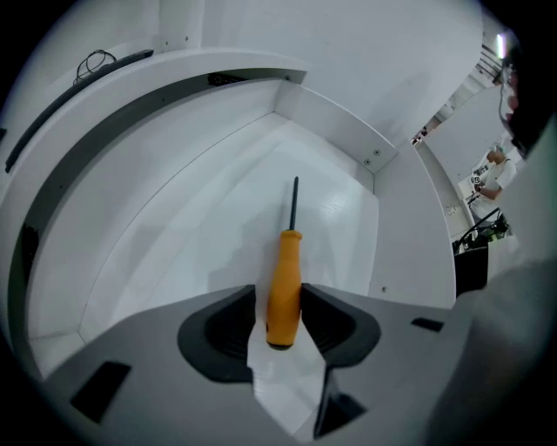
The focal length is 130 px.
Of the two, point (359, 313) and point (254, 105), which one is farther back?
point (254, 105)
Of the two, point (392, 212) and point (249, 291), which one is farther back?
point (392, 212)
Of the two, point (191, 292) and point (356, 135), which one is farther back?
point (356, 135)
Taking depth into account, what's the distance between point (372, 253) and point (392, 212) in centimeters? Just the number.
7.5
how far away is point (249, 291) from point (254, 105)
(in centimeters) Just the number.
28.1
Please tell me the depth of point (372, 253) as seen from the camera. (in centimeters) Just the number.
16.1
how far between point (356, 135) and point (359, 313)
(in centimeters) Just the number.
31.8
